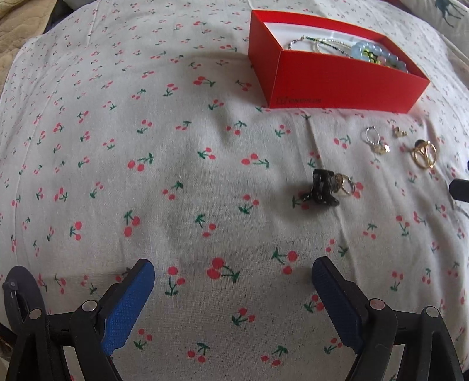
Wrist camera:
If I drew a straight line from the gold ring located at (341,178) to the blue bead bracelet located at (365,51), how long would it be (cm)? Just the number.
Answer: 14.6
